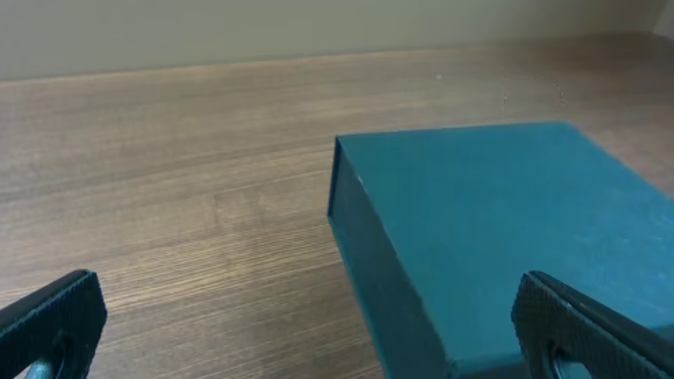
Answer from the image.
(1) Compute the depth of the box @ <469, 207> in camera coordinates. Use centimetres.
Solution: 26.7 cm
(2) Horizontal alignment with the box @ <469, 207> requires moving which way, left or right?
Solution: right
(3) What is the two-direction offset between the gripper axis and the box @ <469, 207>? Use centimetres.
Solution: right by 9.6 cm; down by 8.4 cm
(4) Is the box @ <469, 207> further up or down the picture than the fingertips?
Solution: up
